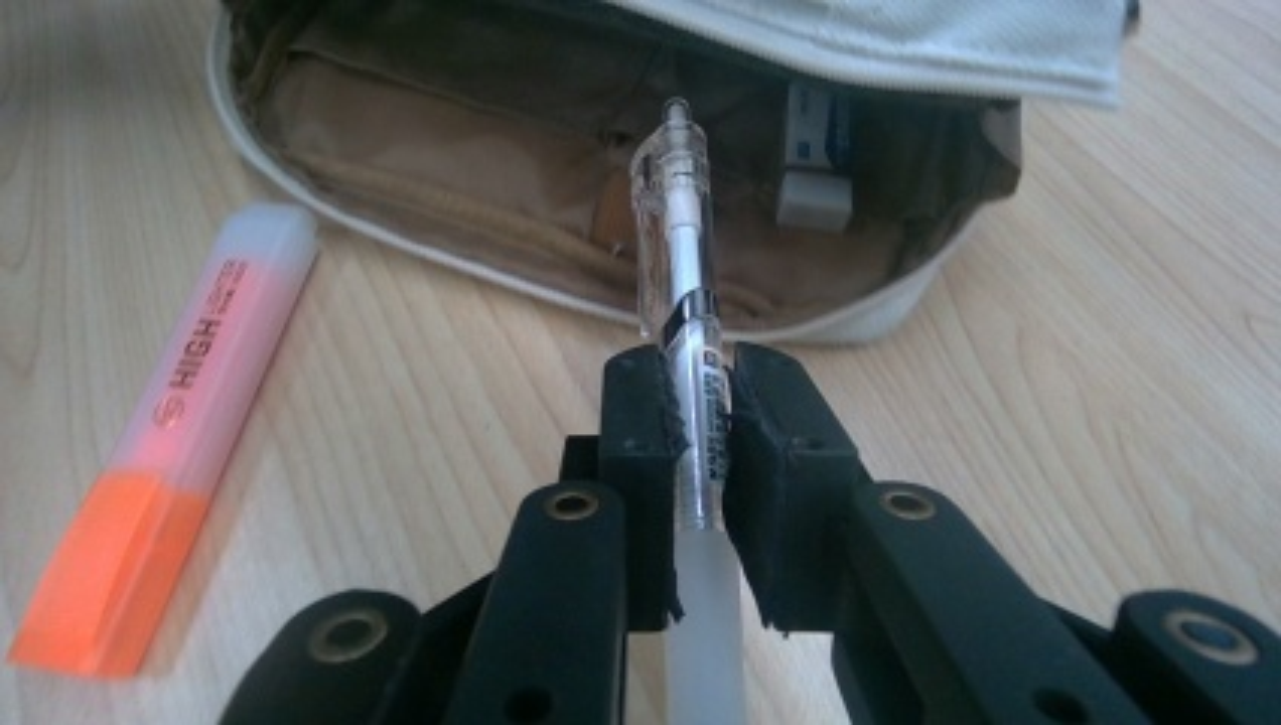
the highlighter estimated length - 11.5 centimeters.
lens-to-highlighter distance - 13.7 centimeters.
